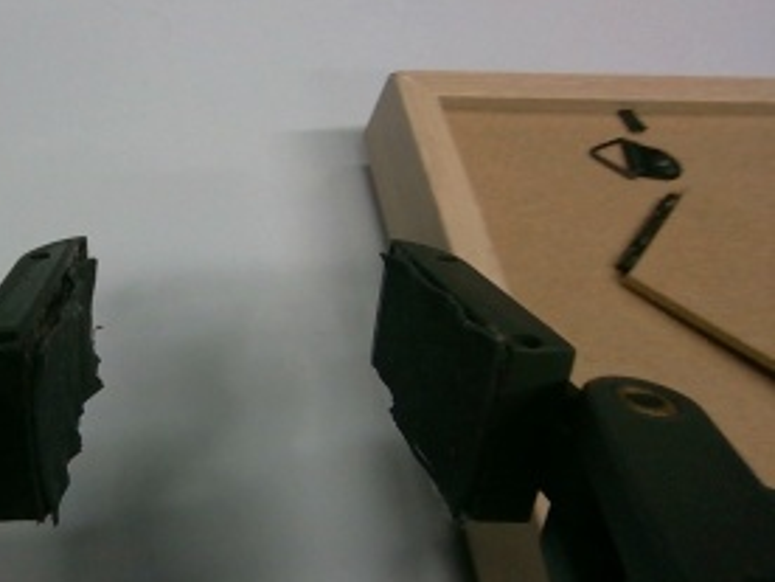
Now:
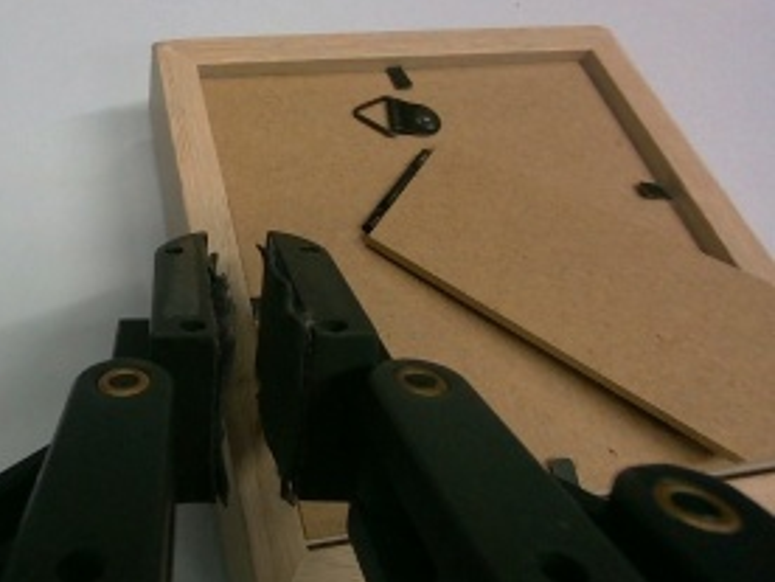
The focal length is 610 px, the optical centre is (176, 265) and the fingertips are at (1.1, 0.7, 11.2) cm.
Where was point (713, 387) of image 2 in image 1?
out of view
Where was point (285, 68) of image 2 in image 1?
[519, 105]
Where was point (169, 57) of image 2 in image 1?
[411, 87]
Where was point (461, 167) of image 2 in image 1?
[714, 213]
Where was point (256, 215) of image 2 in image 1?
[509, 245]
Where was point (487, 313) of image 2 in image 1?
[765, 363]
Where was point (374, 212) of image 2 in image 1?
[628, 252]
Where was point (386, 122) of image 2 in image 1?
[624, 164]
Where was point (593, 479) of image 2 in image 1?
out of view
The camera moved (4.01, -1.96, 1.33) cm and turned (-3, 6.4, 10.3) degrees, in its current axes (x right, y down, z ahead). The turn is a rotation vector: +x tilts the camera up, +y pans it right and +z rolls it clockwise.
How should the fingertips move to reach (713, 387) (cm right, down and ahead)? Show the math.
Same point in image 1: out of view, so can't triangulate
Depth by eye ≈ 10.8 cm
Right of the camera = (x − centre x) × depth / focal length = (713 − 176) × 10.8 / 610 = 9.5 cm
Down from the camera = (y − centre y) × depth / focal length = (387 − 265) × 10.8 / 610 = 2.2 cm
From the fingertips = (right, down, depth) − fingertips = (9.5, 2.2, 10.8) − (1.1, 0.7, 11.2) = (8.4, 1.5, -0.4) cm
Would the fingertips close on that exact spot? no
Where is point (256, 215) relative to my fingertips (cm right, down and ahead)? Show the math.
Same point in image 1: (509, 245)
Lens distortion: small
With the camera's turn undone = (509, 245) rotated by (3, -6.4, -10.3) degrees = (416, 164)
Disparity in x = 416 − 256 = 160 px
Pixels from centre = 416 − 176 = 240 px
Depth = (focal length × move right − pixels from centre × move ahead) / disparity = (610 × 4.01 − 240 × 1.33) / 160 = (2446.1 − 319.2) / 160 = 2126.9 / 160 = 13.3 cm
Right of the camera = (x − centre x) × depth / focal length = (256 − 176) × 13.3 / 610 = 1.7 cm
Down from the camera = (y − centre y) × depth / focal length = (215 − 265) × 13.3 / 610 = -1.1 cm
From the fingertips = (right, down, depth) − fingertips = (1.7, -1.1, 13.3) − (1.1, 0.7, 11.2) = (0.6, -1.8, 2.1) cm
Would the fingertips close on that exact spot? no
